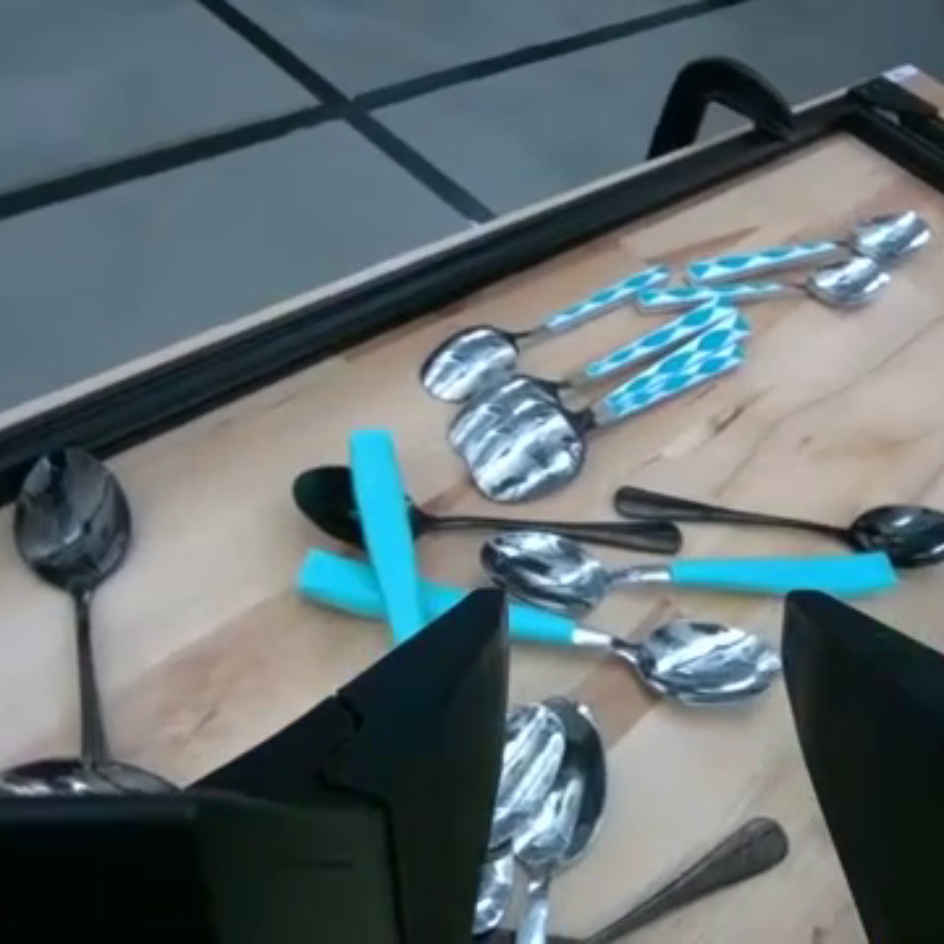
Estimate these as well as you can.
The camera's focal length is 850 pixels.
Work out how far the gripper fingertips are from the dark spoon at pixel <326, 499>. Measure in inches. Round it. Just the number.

10

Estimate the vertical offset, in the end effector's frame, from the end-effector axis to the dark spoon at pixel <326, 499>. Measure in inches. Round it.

down 3

